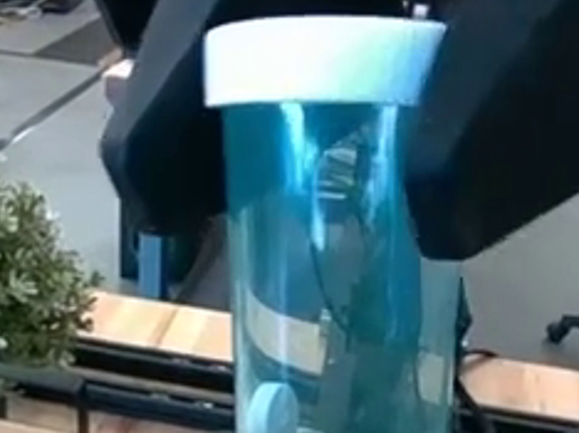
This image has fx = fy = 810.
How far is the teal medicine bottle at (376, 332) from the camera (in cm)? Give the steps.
Actual size ≈ 2.5 cm
Endpoints: (233, 343), (460, 327)
Size in the image = √((460 - 233)² + (343 - 327)²) = 228 px
Distance = focal length × actual size / size in the image = 810 × 2.5 / 228 = 8.9 cm
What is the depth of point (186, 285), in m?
2.11
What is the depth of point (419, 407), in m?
0.09
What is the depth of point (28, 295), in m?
0.50
